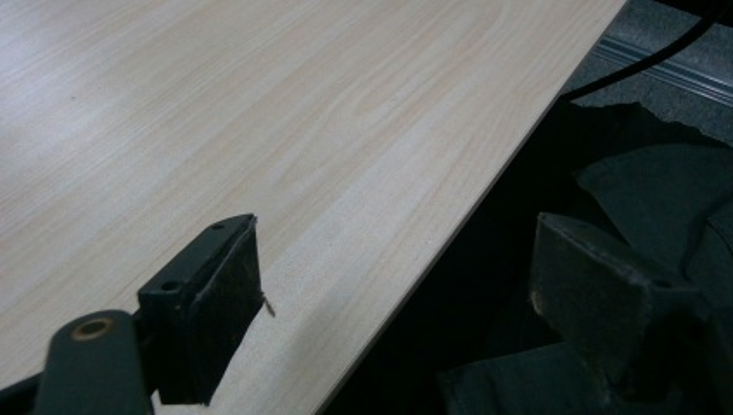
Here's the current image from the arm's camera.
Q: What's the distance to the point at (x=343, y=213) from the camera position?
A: 148 mm
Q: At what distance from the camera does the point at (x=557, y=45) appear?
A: 192 mm
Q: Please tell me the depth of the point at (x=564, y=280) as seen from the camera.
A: 84 mm
